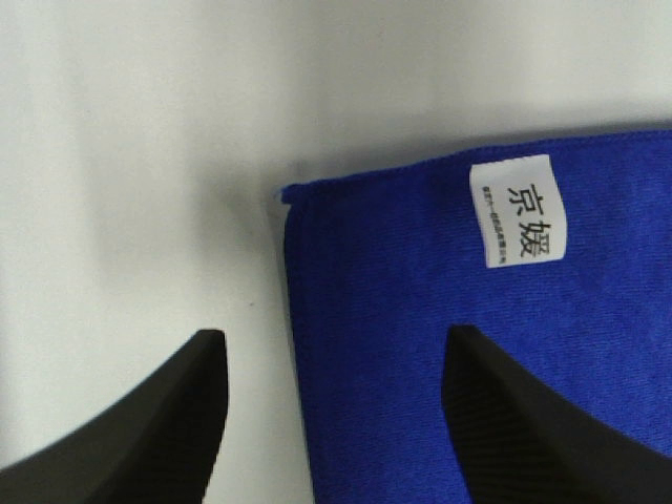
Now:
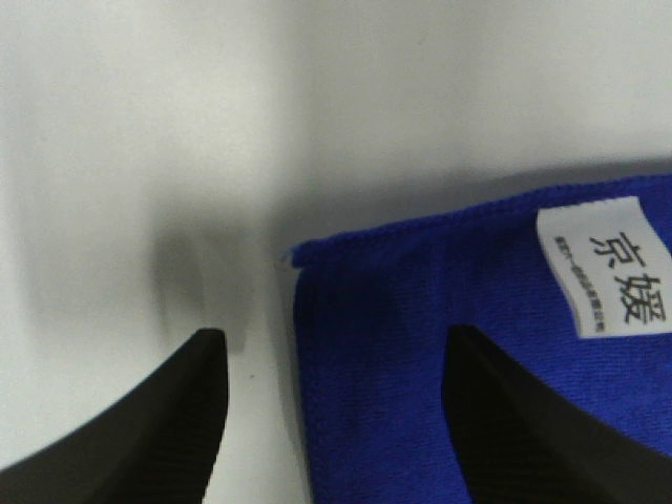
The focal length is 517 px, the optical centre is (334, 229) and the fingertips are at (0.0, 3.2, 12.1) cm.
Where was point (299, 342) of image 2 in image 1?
[288, 272]
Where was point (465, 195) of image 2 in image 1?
[417, 154]
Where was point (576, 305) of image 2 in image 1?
[489, 244]
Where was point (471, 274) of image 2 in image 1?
[423, 219]
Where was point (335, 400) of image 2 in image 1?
[317, 321]
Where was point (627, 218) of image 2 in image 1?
[538, 173]
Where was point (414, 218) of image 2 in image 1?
[375, 170]
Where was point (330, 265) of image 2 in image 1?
[311, 204]
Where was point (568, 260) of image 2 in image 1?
[489, 207]
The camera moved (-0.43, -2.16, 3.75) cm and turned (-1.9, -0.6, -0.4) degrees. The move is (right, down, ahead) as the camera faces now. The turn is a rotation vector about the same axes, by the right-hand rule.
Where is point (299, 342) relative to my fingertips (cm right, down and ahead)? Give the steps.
In image 1: (288, 272)
Lens distortion: small
With the camera's turn undone = (288, 272) rotated by (1.9, 0.6, 0.4) degrees = (293, 254)
Parallax in y = 254 - 342 = -88 px
Pixels from centre = 254 - 229 = 25 px
Depth = (focal length * move down - pixels from centre * move ahead) / parallax = (517 * (-2.16) - 25 * 3.75) / (-88) = (-1116.72 - 93.75) / (-88) = -1210.47 / (-88) = 13.8 cm
Right of the camera = (x - centre x) * depth / focal length = (299 - 334) * 13.8 / 517 = -0.9 cm
Down from the camera = (y - centre y) * depth / focal length = (342 - 229) * 13.8 / 517 = 3.0 cm
Offset = (right, down, depth) - fingertips = (-0.9, 3.0, 13.8) - (0.0, 3.2, 12.1) = (-0.9, -0.2, 1.7) cm
Between the fingers? no
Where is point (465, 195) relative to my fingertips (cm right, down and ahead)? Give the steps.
In image 1: (417, 154)
Lens distortion: small
With the camera's turn undone = (417, 154) rotated by (1.9, 0.6, 0.4) degrees = (424, 137)
Parallax in y = 137 - 195 = -58 px
Pixels from centre = 137 - 229 = -92 px
Depth = (focal length * move down - pixels from centre * move ahead) / parallax = (517 * (-2.16) - (-92) * 3.75) / (-58) = (-1116.72 - (-345)) / (-58) = -771.72 / (-58) = 13.3 cm
Right of the camera = (x - centre x) * depth / focal length = (465 - 334) * 13.3 / 517 = 3.4 cm
Down from the camera = (y - centre y) * depth / focal length = (195 - 229) * 13.3 / 517 = -0.9 cm
Offset = (right, down, depth) - fingertips = (3.4, -0.9, 13.3) - (0.0, 3.2, 12.1) = (3.4, -4.1, 1.2) cm
Between the fingers? no
